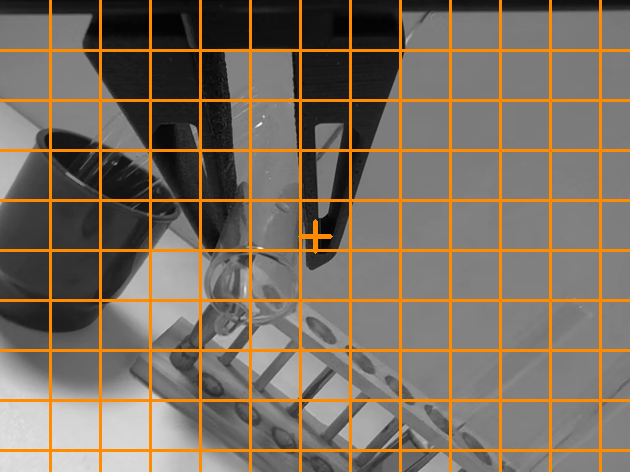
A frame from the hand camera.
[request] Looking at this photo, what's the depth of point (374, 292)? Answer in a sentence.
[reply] The depth is 45.3 centimeters.
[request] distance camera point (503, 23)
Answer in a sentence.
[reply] Point (503, 23) sits about 39.7 centimeters away.
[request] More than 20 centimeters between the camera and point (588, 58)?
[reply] Yes
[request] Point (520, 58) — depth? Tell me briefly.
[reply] 40.1 centimeters from the camera.
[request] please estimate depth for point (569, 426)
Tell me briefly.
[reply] 45.4 centimeters.
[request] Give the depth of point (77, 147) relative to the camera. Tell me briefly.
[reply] Roughly 25.0 centimeters.
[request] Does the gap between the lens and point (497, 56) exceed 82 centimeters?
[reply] No
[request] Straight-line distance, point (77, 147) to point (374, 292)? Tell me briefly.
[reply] About 31.0 centimeters apart.
